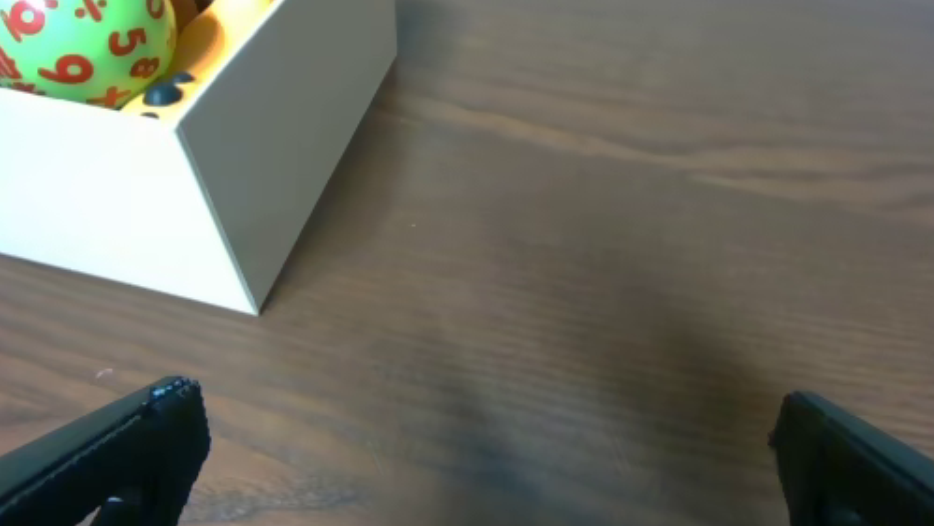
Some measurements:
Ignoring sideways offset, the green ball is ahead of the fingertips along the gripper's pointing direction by 5 in.
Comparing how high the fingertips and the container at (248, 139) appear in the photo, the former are lower.
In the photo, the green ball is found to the left of the gripper.
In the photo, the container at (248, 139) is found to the left of the gripper.
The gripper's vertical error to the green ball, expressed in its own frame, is 2 in up.
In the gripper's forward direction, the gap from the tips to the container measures 5 in.
